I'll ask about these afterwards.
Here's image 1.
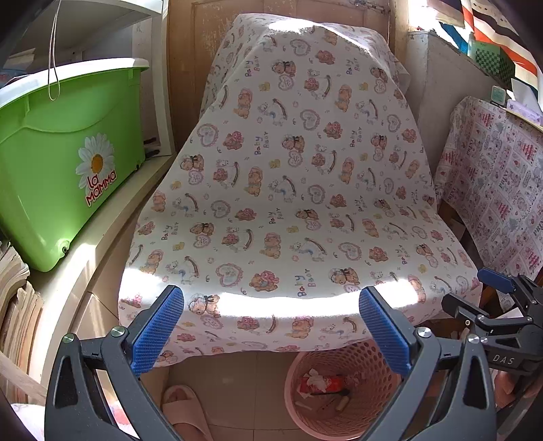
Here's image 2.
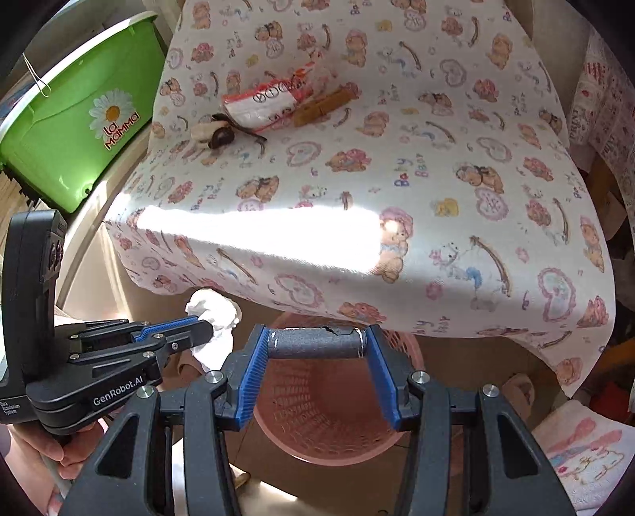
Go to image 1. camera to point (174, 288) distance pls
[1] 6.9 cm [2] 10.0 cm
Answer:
[2] 10.0 cm
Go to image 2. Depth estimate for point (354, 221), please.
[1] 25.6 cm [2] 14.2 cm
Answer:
[2] 14.2 cm
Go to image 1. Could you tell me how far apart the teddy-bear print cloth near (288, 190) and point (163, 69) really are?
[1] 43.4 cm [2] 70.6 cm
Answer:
[1] 43.4 cm
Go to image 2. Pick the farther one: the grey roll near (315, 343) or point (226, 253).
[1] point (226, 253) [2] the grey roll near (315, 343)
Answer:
[1] point (226, 253)
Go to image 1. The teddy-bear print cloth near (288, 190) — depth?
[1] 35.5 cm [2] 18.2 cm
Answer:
[1] 35.5 cm
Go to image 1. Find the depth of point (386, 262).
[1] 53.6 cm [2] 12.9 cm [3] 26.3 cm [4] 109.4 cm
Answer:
[3] 26.3 cm
